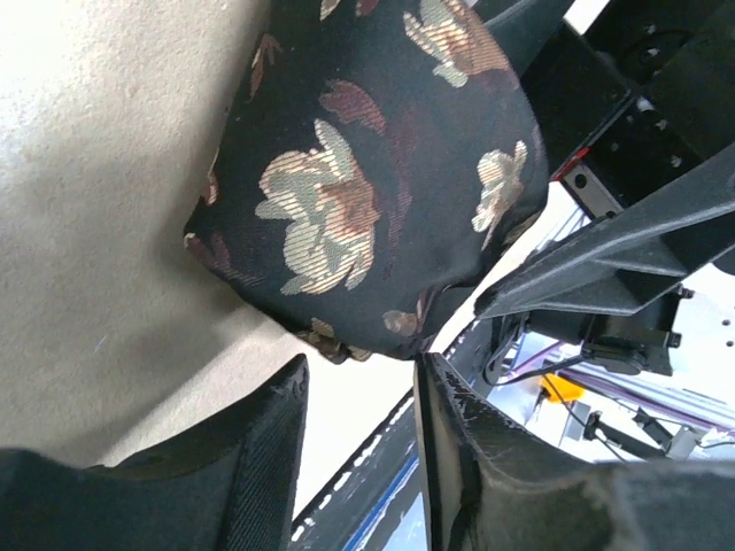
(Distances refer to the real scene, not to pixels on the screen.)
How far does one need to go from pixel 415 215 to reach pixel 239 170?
4.2 cm

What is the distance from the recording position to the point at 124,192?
4.36 inches

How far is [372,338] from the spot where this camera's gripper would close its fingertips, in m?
0.019

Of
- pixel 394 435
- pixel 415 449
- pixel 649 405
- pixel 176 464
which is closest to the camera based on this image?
pixel 176 464

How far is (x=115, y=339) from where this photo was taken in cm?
12.0

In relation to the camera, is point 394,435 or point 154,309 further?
point 394,435

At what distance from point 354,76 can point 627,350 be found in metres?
0.420

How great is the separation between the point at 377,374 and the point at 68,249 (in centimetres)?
17.8

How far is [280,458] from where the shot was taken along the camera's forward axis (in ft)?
0.328

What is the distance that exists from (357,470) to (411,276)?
177mm

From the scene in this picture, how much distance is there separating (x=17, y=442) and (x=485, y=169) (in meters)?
0.121

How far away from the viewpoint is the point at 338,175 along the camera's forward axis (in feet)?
0.363

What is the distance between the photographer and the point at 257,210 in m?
0.111

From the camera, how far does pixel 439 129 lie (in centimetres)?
11.3

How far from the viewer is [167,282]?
0.128 m

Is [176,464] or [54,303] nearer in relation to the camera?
[176,464]

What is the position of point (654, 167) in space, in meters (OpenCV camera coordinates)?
(0.108, -0.041, 0.179)

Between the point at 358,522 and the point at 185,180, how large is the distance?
24.5cm

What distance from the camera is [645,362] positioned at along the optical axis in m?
0.427

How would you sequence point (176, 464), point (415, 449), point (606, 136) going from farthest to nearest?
point (415, 449), point (606, 136), point (176, 464)

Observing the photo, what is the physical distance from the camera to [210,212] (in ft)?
0.373

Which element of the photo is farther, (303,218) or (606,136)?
(606,136)

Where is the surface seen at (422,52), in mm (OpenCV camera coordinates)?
(12, -48, 105)

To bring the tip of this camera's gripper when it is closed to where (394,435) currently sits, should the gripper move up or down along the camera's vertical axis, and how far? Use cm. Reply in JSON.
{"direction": "down", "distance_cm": 7.3}

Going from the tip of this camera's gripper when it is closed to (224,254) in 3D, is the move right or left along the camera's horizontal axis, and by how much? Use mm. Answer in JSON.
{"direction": "left", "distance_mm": 34}

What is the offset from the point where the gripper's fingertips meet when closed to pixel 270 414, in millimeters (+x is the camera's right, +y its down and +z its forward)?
(-20, 1, -51)

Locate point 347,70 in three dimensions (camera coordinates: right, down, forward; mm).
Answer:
(-4, -43, 103)
